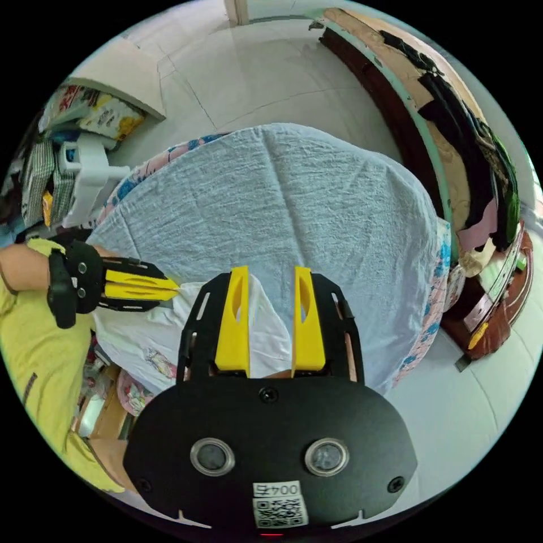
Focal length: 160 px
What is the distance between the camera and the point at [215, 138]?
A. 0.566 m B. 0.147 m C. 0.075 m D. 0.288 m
B
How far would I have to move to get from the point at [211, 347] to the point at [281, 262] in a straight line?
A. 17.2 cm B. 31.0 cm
A
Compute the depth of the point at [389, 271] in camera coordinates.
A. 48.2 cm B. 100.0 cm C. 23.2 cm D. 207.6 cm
C
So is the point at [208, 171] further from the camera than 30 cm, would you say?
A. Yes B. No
B
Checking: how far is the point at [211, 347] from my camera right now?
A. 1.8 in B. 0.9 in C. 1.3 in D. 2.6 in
D
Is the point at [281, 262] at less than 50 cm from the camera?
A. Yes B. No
A
